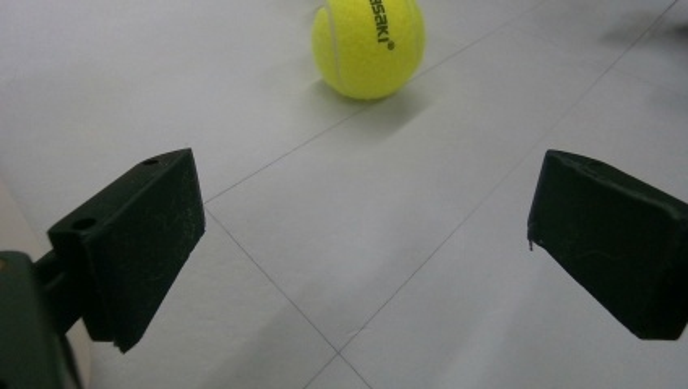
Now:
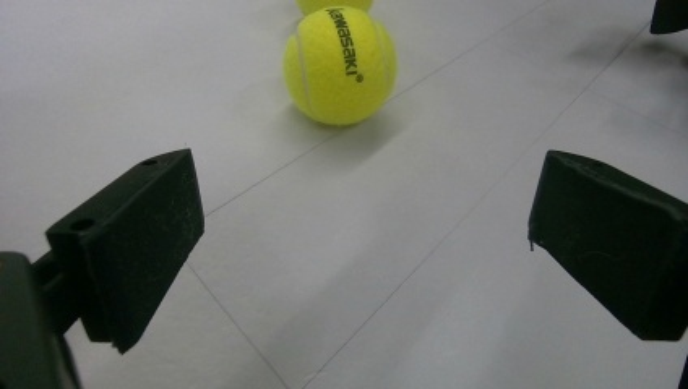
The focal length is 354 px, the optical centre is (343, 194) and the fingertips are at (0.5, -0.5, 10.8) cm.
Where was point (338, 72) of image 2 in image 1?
[369, 39]
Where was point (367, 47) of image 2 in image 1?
[398, 14]
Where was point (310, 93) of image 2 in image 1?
[341, 62]
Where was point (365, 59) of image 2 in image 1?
[397, 26]
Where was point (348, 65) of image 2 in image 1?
[379, 32]
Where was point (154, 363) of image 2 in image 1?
[195, 320]
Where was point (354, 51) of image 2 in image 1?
[386, 17]
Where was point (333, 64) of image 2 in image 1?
[365, 31]
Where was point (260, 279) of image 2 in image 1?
[295, 242]
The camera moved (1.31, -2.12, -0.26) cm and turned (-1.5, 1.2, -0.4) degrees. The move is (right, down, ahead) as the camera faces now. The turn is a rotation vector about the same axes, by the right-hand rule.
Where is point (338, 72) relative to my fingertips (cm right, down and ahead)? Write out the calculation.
In image 1: (369, 39)
Lens distortion: small
Without the rotation = (369, 39) rotated by (1.5, -1.2, 0.4) degrees = (363, 28)
Shift in y = 28 - 72 = -44 px
Pixels from centre = 28 - 194 = -166 px
Depth = (focal length * move down - pixels from centre * move ahead) / shift = (354 * (-2.12) - (-166) * (-0.26)) / (-44) = (-750.48 - 43.16) / (-44) = -793.64 / (-44) = 18.0 cm
Right of the camera = (x - centre x) * depth / focal length = (338 - 343) * 18.0 / 354 = -0.3 cm
Down from the camera = (y - centre y) * depth / focal length = (72 - 194) * 18.0 / 354 = -6.2 cm
From the fingertips = (right, down, depth) - fingertips = (-0.3, -6.2, 18.0) - (0.5, -0.5, 10.8) = (-0.8, -5.7, 7.2) cm
Would closing now pinch that exact spot? no
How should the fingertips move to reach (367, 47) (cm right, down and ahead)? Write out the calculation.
In image 1: (398, 14)
Lens distortion: small
Without the rotation = (398, 14) rotated by (1.5, -1.2, 0.4) degrees = (392, 3)
Shift in y = 3 - 47 = -44 px
Pixels from centre = 3 - 194 = -191 px
Depth = (focal length * move down - pixels from centre * move ahead) / shift = (354 * (-2.12) - (-191) * (-0.26)) / (-44) = (-750.48 - 49.66) / (-44) = -800.14 / (-44) = 18.2 cm
Right of the camera = (x - centre x) * depth / focal length = (367 - 343) * 18.2 / 354 = 1.2 cm
Down from the camera = (y - centre y) * depth / focal length = (47 - 194) * 18.2 / 354 = -7.6 cm
From the fingertips = (right, down, depth) - fingertips = (1.2, -7.6, 18.2) - (0.5, -0.5, 10.8) = (0.7, -7.1, 7.4) cm
Would closing now pinch that exact spot? no
